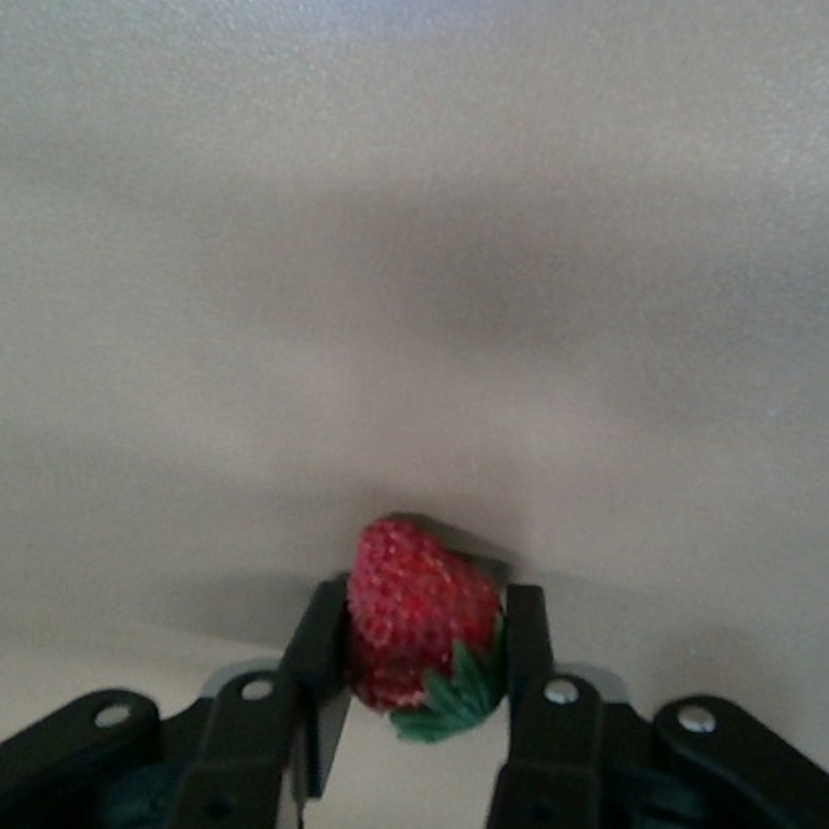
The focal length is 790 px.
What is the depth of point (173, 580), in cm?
15.8
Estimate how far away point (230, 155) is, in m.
0.134
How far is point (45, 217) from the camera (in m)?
0.136
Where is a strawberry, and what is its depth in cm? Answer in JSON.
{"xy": [424, 607], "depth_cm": 13.5}
